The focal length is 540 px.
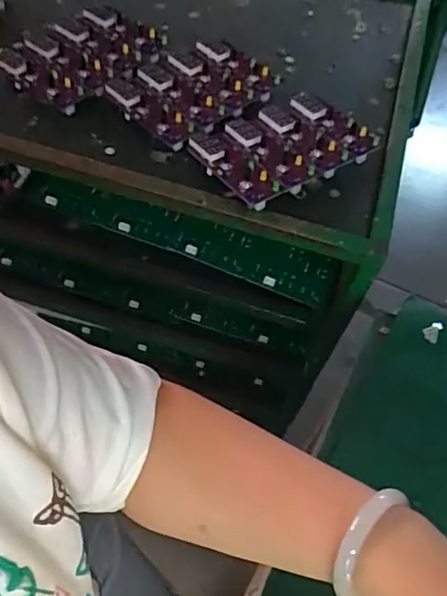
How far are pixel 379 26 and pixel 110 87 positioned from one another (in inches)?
16.83

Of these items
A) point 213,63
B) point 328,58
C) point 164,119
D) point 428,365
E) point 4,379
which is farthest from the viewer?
point 328,58

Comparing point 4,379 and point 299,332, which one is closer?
point 4,379

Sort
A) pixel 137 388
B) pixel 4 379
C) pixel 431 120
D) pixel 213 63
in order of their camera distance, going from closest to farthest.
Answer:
1. pixel 4 379
2. pixel 137 388
3. pixel 213 63
4. pixel 431 120

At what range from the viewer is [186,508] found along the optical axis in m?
0.31

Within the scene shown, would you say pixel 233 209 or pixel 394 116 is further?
pixel 394 116

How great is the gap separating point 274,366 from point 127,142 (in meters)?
0.38

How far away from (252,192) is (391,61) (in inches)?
14.55

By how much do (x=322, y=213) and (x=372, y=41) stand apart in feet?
1.29

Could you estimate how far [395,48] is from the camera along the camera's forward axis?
82.0 cm

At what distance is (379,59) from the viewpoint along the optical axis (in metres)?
0.79

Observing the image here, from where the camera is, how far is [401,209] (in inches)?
77.23

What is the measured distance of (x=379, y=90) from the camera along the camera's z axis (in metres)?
0.72

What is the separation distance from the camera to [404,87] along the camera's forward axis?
2.410 feet

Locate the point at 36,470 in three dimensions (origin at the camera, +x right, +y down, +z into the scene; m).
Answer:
(-0.086, 0.080, 0.241)

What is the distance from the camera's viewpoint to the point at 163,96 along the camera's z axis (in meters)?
0.64

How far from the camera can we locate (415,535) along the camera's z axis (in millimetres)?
254

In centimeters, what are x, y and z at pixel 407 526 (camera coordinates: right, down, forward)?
(8.9, 11.1, 25.8)

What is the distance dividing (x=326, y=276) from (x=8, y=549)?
0.53m

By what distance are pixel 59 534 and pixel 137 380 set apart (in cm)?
11.6

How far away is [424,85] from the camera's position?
73.7cm

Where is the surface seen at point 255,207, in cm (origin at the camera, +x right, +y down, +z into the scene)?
(3.1, -8.8, 55.2)

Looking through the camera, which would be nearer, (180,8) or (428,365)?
(428,365)
